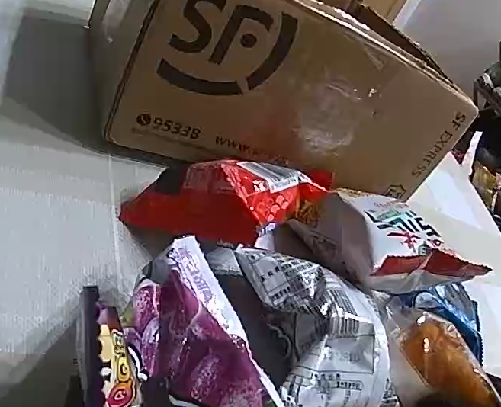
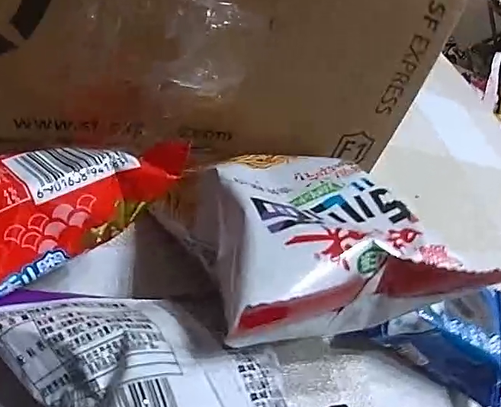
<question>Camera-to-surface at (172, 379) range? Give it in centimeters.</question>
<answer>9.2 cm</answer>
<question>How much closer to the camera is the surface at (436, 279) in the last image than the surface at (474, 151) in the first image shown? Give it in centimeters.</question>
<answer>99.3 cm</answer>
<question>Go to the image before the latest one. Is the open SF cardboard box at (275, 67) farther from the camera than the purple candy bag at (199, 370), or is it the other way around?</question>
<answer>The open SF cardboard box</answer>
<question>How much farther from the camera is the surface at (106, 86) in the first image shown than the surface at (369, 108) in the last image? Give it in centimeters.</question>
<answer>3.9 cm</answer>
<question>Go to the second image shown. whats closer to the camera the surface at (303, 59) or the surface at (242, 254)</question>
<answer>The surface at (242, 254)</answer>
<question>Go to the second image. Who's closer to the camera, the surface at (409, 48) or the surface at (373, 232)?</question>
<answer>The surface at (373, 232)</answer>
